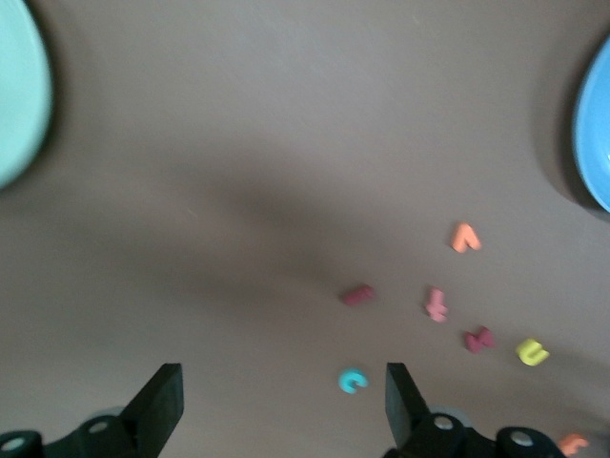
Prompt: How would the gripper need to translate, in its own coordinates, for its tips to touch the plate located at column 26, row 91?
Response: Travel 19.7 cm to the left, 15.7 cm up and 11.9 cm forward.

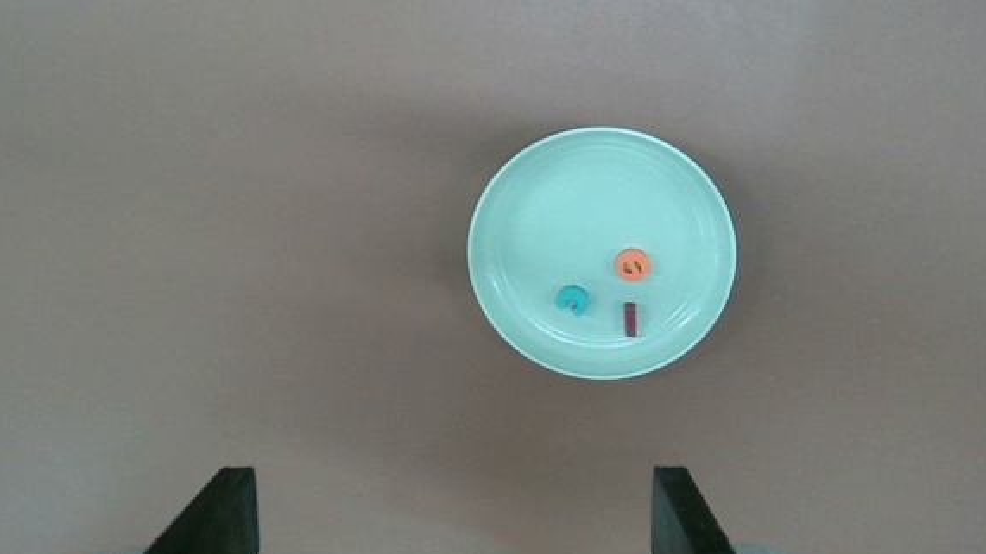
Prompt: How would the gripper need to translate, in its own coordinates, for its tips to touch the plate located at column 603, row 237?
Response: Travel 8.9 cm to the right, 2.5 cm up and 34.9 cm forward.

